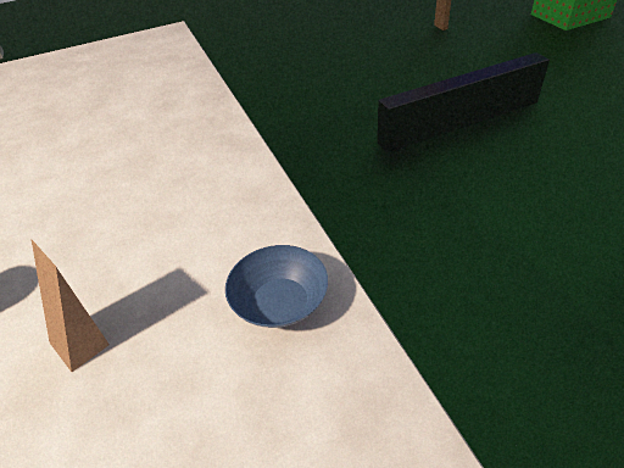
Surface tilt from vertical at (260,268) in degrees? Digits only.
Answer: 41
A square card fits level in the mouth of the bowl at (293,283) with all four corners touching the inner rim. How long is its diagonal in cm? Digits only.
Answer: 11
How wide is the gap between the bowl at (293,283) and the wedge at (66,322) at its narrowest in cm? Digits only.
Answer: 13
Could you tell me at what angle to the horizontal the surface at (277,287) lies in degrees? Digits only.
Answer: 0
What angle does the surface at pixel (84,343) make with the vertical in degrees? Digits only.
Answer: 0
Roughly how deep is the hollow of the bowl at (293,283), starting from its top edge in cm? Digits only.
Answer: 3
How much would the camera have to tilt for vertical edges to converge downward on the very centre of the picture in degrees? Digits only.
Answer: 45
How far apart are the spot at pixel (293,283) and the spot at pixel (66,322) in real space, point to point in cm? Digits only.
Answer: 23
